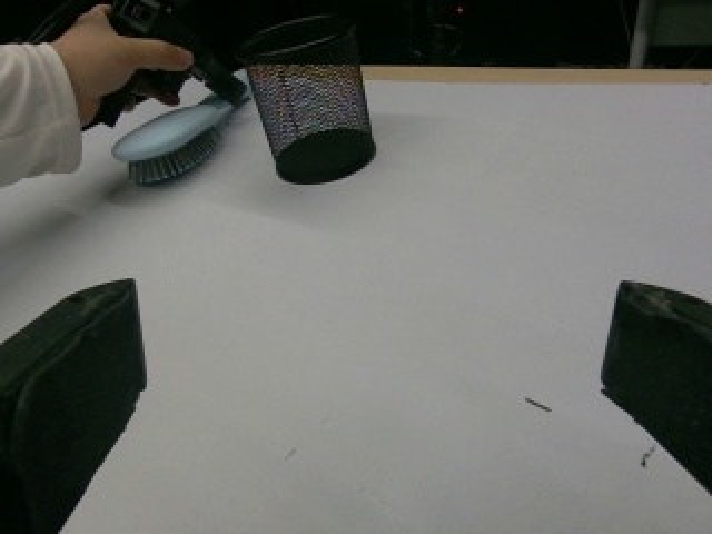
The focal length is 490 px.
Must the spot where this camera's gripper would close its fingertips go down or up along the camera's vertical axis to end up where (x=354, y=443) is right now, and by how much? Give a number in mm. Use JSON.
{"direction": "down", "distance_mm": 65}

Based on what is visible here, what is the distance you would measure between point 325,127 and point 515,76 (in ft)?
0.874

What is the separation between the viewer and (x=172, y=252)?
32.9cm

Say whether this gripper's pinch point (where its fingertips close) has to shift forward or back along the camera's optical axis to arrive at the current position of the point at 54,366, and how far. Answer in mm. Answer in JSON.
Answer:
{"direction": "back", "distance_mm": 52}

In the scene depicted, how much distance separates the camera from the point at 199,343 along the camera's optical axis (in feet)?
0.835

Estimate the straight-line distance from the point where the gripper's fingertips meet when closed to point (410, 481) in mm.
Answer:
100

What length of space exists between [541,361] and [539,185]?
0.141 metres

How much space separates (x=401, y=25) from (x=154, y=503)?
1.785 metres

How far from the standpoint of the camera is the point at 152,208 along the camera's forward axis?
1.272ft

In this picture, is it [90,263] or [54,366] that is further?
[90,263]

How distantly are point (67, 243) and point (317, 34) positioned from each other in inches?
9.96

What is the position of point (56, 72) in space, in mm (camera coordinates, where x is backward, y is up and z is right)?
(-334, 140, -215)

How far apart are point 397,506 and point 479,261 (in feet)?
0.452

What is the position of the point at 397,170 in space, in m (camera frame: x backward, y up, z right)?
(-0.359, 0.071, 0.030)

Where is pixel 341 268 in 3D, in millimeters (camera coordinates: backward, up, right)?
(-283, -1, -9)

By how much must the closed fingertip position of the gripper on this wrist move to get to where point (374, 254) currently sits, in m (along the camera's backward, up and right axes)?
(-0.174, 0.014, 0.008)

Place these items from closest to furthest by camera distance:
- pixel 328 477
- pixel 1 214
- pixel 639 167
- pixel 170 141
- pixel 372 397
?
pixel 328 477, pixel 372 397, pixel 639 167, pixel 170 141, pixel 1 214

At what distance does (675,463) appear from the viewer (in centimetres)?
16.8

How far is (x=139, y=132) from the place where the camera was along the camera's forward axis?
0.400m

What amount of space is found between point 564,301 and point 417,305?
0.069m

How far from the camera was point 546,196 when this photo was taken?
29.9cm

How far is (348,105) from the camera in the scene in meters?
0.341

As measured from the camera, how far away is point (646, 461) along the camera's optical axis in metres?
0.170

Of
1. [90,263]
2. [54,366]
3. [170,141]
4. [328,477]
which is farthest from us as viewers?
[170,141]

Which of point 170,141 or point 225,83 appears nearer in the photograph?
point 170,141

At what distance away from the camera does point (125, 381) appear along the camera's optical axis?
0.078m

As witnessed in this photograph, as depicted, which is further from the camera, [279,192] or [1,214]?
[1,214]
